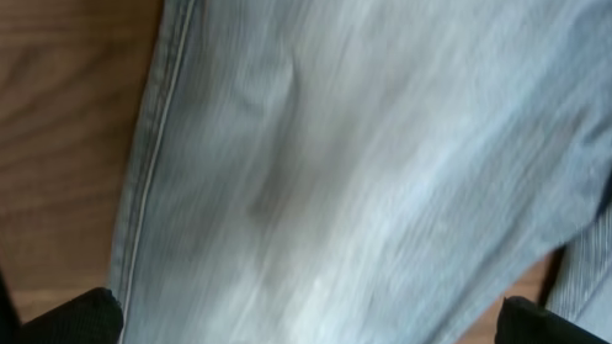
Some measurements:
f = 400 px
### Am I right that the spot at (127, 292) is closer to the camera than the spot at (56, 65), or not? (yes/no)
No

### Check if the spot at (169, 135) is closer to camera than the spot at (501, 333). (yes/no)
No

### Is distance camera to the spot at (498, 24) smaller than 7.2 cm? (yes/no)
No

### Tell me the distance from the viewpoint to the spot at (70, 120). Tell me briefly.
It's about 17.8 cm away.

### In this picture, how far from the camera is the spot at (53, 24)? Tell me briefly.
About 16.0 cm.

